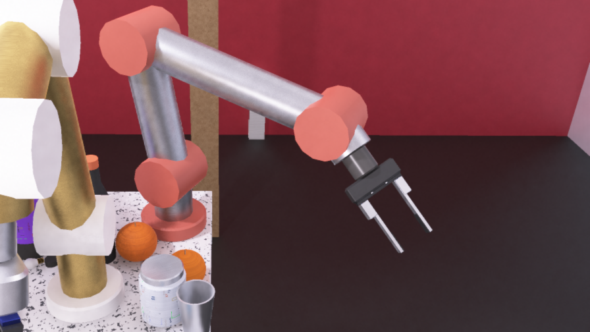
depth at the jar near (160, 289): 105.3 cm
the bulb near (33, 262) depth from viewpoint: 120.9 cm
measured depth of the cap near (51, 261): 122.1 cm
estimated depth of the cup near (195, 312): 103.9 cm
